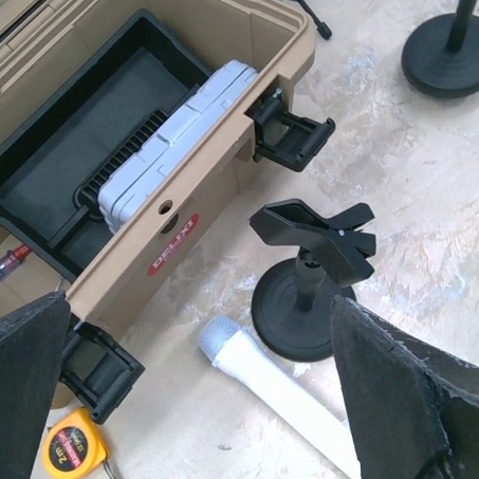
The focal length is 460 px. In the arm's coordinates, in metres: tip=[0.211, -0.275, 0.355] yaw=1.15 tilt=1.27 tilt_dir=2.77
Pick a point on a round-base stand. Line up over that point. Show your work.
Round-base stand: pixel (294, 330)
Spot straight below the gripper: (263, 390)
Offset right in the image ≈ 0.033 m
Offset up in the image ≈ 0.059 m
Image right, in the arm's axes = (cos(yaw), sin(yaw)) = (cos(1.15), sin(1.15)) = (0.408, 0.913)
Image up, in the arm's axes = (-sin(yaw), cos(yaw)) = (-0.913, 0.408)
Move = offset right · image right + offset up · image up = 0.033 · (0.408, 0.913) + 0.059 · (-0.913, 0.408) = (-0.040, 0.054) m
Target = tip + move = (0.211, -0.275) + (-0.040, 0.054) = (0.171, -0.221) m
Distance to move = √((-0.040)² + 0.054²) = 0.067 m
Lined up already (within 0.02 m)? 0.067 ≥ 0.02, so no
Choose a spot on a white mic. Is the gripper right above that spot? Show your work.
White mic: pixel (235, 354)
Spot straight below the gripper: (263, 390)
Offset right in the image ≈ -0.024 m
Offset up in the image ≈ 0.032 m
Image right, in the arm's axes = (cos(yaw), sin(yaw)) = (cos(1.15), sin(1.15)) = (0.408, 0.913)
Image up, in the arm's axes = (-sin(yaw), cos(yaw)) = (-0.913, 0.408)
Move = offset right · image right + offset up · image up = -0.024 · (0.408, 0.913) + 0.032 · (-0.913, 0.408) = (-0.039, -0.009) m
Target = tip + move = (0.211, -0.275) + (-0.039, -0.009) = (0.172, -0.284) m
Distance to move = √((-0.039)² + (-0.009)²) = 0.040 m
Lined up (within 0.02 m)? 0.040 ≥ 0.02, so no
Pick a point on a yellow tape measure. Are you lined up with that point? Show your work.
Yellow tape measure: pixel (76, 452)
Spot straight below the gripper: (263, 390)
Offset right in the image ≈ -0.183 m
Offset up in the image ≈ -0.053 m
Image right, in the arm's axes = (cos(yaw), sin(yaw)) = (cos(1.15), sin(1.15)) = (0.408, 0.913)
Image up, in the arm's axes = (-sin(yaw), cos(yaw)) = (-0.913, 0.408)
Move = offset right · image right + offset up · image up = -0.183 · (0.408, 0.913) + (-0.053) · (-0.913, 0.408) = (-0.026, -0.189) m
Target = tip + move = (0.211, -0.275) + (-0.026, -0.189) = (0.185, -0.464) m
Distance to move = √((-0.026)² + (-0.189)²) = 0.191 m
Lined up (within 0.02 m)? 0.191 ≥ 0.02, so no
